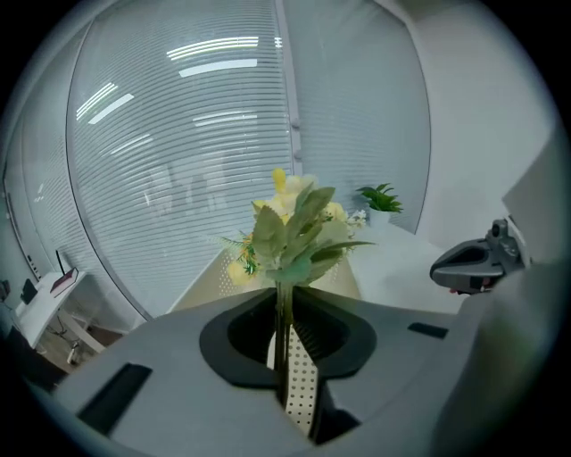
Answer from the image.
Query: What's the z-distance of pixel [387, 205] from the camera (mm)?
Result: It's about 517 mm away.
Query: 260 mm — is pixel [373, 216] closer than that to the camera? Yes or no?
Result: No
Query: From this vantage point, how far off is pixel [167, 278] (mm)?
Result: 491 mm, roughly.
